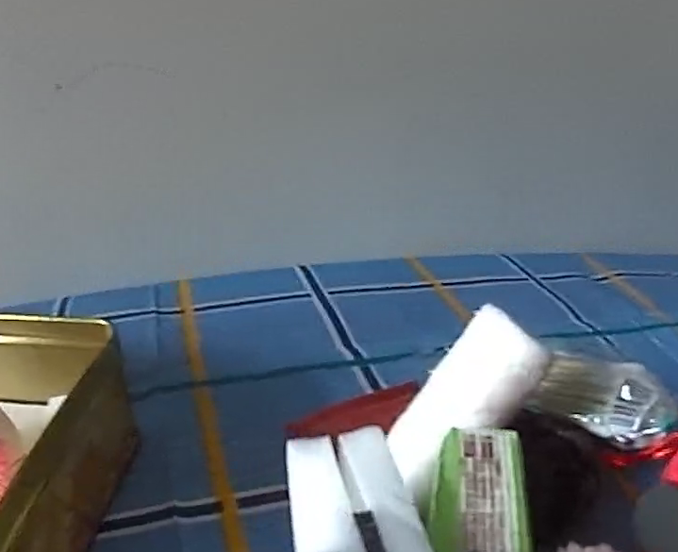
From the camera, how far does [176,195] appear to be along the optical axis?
34.6cm

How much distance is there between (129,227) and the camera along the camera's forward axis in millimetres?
343

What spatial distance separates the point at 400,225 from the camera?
401 mm

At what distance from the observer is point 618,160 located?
17.07 inches

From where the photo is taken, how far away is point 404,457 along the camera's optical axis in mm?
182

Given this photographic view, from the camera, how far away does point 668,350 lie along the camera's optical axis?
1.052ft

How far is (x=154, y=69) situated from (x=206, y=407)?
0.198 meters

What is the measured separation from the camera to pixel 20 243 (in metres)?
0.322

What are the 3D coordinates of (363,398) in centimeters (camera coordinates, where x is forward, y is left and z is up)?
(23.9, -1.0, -5.1)

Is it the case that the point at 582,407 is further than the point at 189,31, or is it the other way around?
the point at 189,31

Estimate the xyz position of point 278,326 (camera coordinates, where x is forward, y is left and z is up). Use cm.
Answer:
(31.2, 3.3, -2.7)

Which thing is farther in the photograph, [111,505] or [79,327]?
[79,327]

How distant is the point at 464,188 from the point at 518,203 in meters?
0.050

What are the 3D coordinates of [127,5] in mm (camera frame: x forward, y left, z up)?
(290, 119, 161)

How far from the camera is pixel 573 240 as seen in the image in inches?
17.80

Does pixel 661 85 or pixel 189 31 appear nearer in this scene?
pixel 189 31

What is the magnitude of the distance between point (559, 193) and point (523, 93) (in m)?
0.089

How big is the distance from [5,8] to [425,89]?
0.264 meters

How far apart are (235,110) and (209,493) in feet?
0.746

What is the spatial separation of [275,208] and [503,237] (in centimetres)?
17.6

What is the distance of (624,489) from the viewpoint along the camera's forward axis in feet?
0.662

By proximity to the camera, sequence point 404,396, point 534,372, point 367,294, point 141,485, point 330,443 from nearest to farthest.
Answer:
point 330,443 → point 534,372 → point 141,485 → point 404,396 → point 367,294

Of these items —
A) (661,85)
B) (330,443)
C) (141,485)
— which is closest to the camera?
(330,443)
